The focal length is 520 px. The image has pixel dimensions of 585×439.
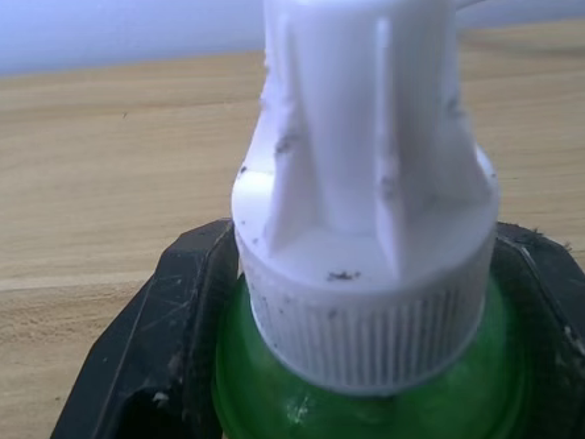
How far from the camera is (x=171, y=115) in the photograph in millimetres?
180

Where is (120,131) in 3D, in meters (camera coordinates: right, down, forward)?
(-0.059, -0.030, 0.177)

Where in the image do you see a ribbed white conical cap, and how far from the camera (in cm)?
(366, 263), 5.6 cm

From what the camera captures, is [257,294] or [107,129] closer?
[257,294]

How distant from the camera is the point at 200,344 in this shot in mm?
63

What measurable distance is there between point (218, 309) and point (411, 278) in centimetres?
2.8

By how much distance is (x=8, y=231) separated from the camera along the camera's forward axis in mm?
141

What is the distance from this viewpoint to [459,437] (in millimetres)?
64

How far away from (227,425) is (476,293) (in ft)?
0.117

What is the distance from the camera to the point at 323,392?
0.062 meters

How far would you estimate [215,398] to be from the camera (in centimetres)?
6.8

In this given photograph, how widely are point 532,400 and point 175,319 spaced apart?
0.152 feet

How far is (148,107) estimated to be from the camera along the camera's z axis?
0.614 ft

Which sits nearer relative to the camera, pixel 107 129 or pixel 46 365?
pixel 46 365

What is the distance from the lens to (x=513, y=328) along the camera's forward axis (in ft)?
0.225

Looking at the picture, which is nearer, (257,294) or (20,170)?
(257,294)

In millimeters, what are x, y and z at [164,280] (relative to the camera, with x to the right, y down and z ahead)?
(-17, 8, 71)

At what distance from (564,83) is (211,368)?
0.462 ft
